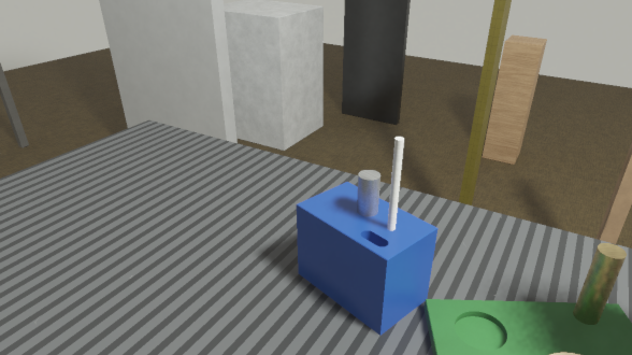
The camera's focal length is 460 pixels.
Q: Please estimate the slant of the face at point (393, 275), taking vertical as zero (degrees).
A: 0°
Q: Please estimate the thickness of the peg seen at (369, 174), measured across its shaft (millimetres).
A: 16 mm
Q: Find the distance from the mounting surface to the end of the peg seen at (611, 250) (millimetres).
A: 60 mm
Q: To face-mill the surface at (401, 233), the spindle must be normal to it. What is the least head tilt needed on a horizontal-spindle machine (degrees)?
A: 89°
